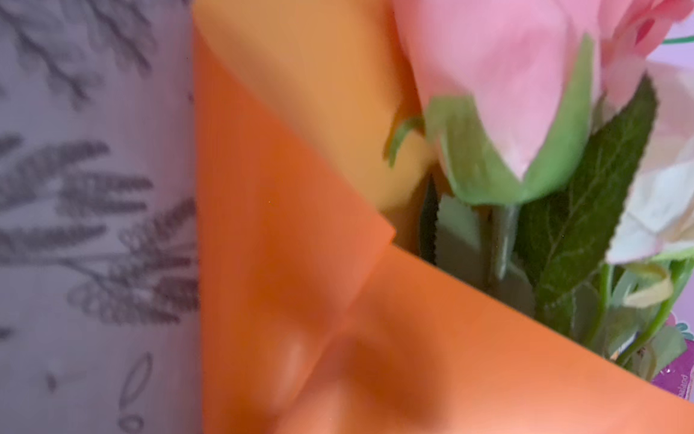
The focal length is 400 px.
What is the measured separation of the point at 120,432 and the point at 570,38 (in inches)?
4.05

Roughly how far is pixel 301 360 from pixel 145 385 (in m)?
0.026

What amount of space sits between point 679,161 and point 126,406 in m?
0.122

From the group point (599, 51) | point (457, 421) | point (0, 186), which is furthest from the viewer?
point (457, 421)

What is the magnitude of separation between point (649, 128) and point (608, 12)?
29 millimetres

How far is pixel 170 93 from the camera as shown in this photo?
70 mm

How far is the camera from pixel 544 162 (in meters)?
0.082

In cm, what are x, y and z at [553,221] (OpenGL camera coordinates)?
(5.2, -0.1, -9.5)

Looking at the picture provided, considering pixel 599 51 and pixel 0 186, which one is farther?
pixel 599 51

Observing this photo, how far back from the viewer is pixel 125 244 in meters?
0.066

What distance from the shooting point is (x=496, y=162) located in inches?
3.25

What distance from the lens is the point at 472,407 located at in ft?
0.336

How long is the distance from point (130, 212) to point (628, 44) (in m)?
0.114

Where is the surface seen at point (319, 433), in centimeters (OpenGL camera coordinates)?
(-0.6, -4.4, -8.6)

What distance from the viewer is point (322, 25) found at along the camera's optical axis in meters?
0.087

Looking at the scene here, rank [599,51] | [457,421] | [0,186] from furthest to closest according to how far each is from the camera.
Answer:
[457,421] > [599,51] > [0,186]

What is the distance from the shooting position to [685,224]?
99 millimetres

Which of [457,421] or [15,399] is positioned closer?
[15,399]

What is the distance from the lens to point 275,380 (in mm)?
77

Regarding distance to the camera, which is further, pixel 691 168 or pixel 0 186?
pixel 691 168

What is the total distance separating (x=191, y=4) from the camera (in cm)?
7.1

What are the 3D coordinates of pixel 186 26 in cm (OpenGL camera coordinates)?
(-2.5, 2.8, -7.1)

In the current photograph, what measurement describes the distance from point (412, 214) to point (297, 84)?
0.155ft
